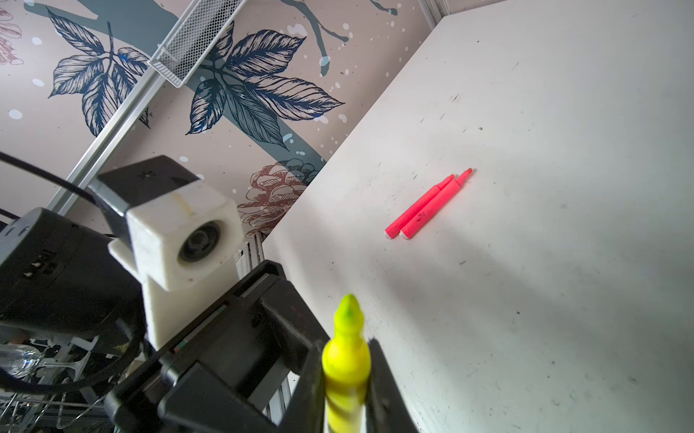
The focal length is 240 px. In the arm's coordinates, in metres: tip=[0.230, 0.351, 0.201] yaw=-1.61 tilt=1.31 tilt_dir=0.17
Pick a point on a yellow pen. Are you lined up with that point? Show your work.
Yellow pen: at (345, 352)
Where the gripper would land if lowered vertically: (483, 409)
Gap right in the image: about 0.017 m, ignoring height (the point only appears left of the landing spot because of the viewpoint)
Gap up in the image: about -0.008 m, ignoring height (the point only appears above the landing spot because of the viewpoint)
Image right, in the arm's axes = (cos(yaw), sin(yaw)) = (cos(-1.61), sin(-1.61)) = (-0.039, -0.999)
Image up, in the arm's axes = (-sin(yaw), cos(yaw)) = (0.999, -0.039)
Move = gap right * image right + gap up * image up = 0.017 * (-0.039, -0.999) + (-0.008) * (0.999, -0.039) = (-0.009, -0.017) m
Target = tip + move = (0.230, 0.351) + (-0.009, -0.017) = (0.221, 0.334) m
Distance to move = sqrt((-0.009)^2 + (-0.017)^2) = 0.019 m
Lined up (within 0.02 m)? 0.019 < 0.02, so yes
